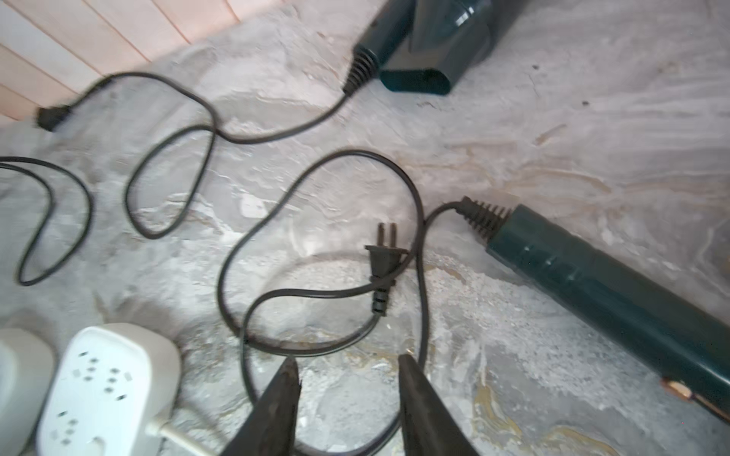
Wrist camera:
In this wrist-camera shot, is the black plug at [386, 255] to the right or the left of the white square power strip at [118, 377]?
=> right
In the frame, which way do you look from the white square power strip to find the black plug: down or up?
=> up
